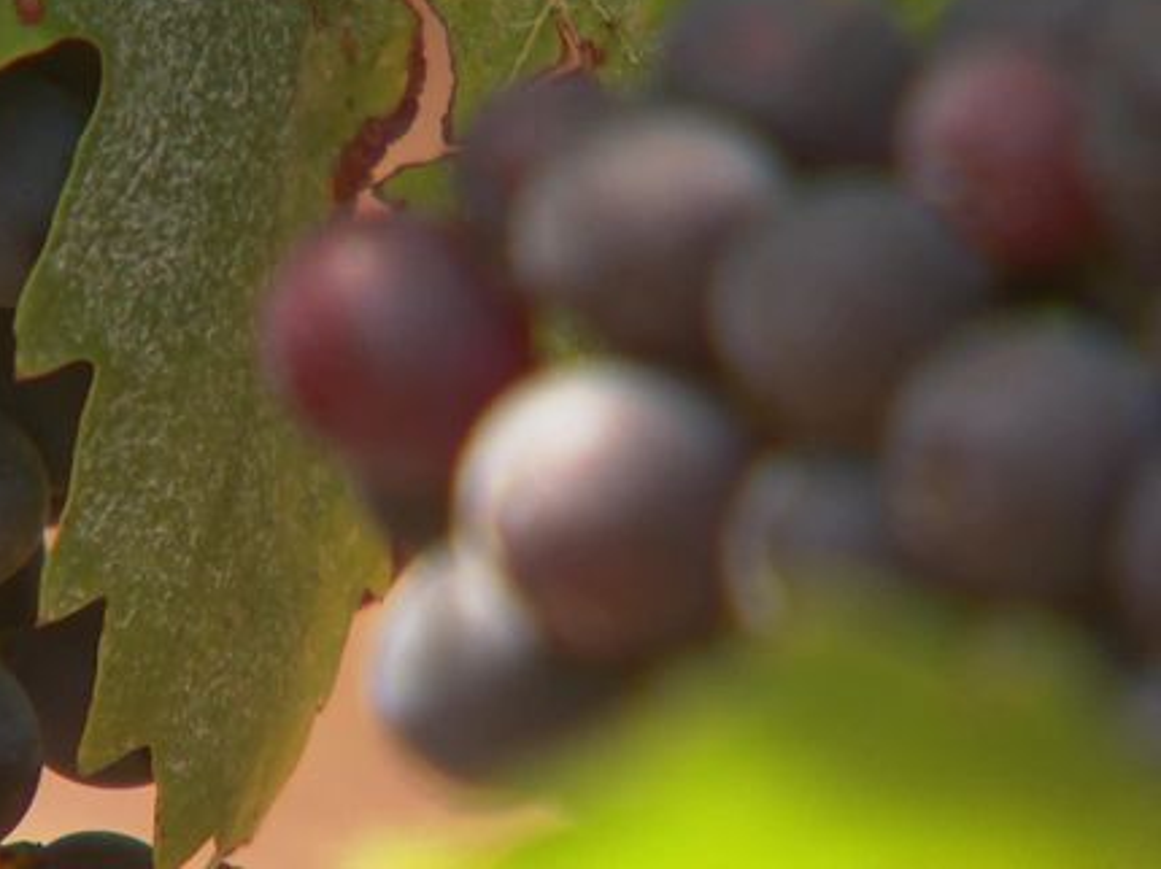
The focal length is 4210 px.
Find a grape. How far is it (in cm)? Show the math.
Position in the image: (603, 506)
Edge pixels: (549, 371), (662, 649)
Span in the image = √((662 - 549)² + (649 - 371)²) = 300 px
Real span ≈ 1.3 cm
Depth = focal length × real span / span in the image = 4210 × 1.3 / 300 = 18.2 cm
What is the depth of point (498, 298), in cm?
19.5
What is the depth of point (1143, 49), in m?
0.186
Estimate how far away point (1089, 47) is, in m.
0.189
